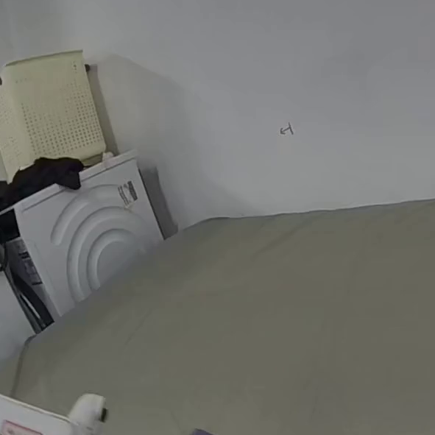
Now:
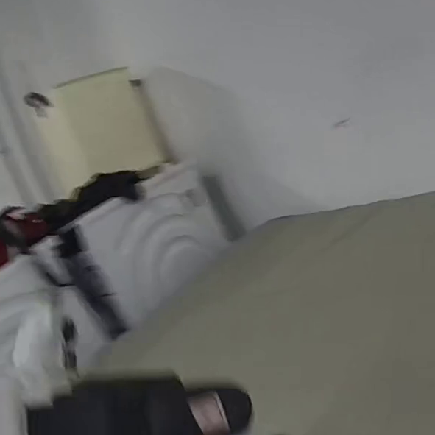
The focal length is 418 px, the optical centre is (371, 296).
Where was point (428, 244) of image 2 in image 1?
[357, 258]
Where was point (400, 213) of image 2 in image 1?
[333, 225]
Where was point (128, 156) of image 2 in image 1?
[71, 142]
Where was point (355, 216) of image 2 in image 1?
[289, 223]
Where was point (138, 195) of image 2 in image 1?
[78, 183]
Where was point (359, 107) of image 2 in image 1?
[304, 116]
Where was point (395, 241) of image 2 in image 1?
[326, 252]
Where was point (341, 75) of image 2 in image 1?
[290, 83]
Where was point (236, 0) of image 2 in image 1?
out of view
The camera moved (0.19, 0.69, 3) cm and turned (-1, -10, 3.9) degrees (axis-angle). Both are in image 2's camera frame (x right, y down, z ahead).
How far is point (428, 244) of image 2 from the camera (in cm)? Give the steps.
Match in image 1: (357, 258)
Lens distortion: small
Corrected for the turn = (357, 258) rotated by (1, 10, -3.9) degrees = (427, 249)
Disparity in y = 249 - 244 = 5 px, too small to triangulate
Estimated depth: about 82.6 cm
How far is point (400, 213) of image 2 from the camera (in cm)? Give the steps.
Match in image 1: (333, 225)
Lens distortion: small
Corrected for the turn = (333, 225) rotated by (1, 10, -3.9) degrees = (401, 218)
Disparity in y = 218 - 213 = 5 px, too small to triangulate
Estimated depth: about 107.6 cm
